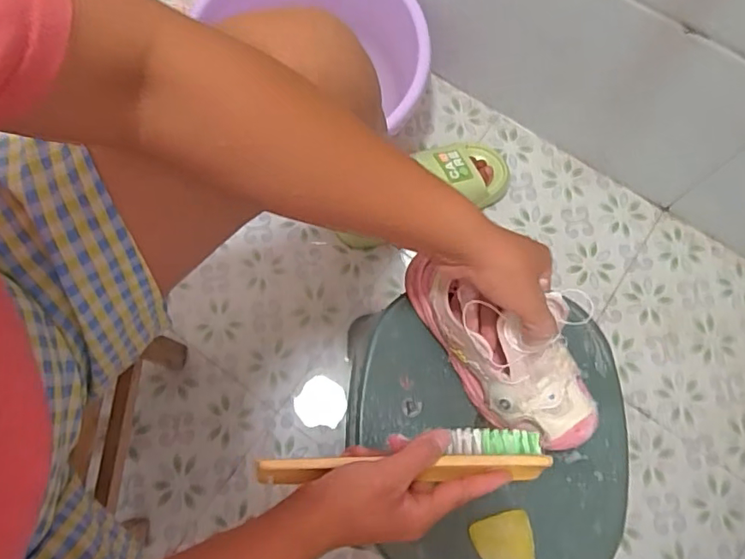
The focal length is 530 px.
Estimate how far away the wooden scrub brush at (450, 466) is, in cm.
38.8
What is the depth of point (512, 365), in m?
0.41
